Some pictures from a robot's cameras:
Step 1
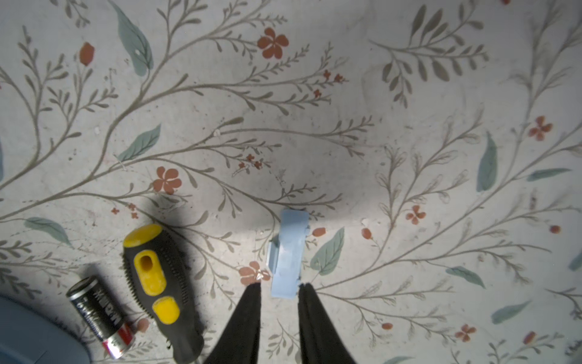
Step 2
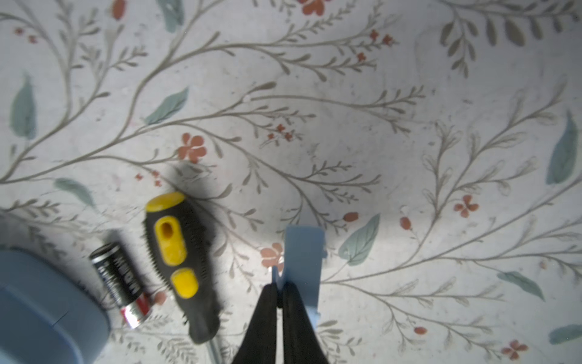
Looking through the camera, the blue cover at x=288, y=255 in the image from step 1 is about 131 mm away.
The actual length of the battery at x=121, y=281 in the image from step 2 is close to 50 mm.
